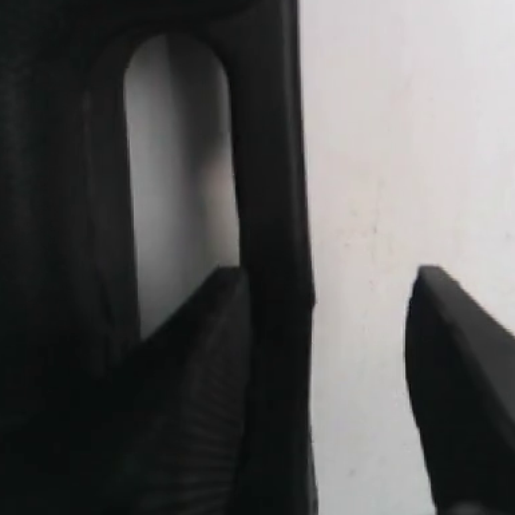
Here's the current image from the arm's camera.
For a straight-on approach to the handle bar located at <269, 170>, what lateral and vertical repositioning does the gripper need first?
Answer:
1.2 cm left; 2.9 cm up
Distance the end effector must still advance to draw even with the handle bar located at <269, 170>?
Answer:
approx. 1.2 cm
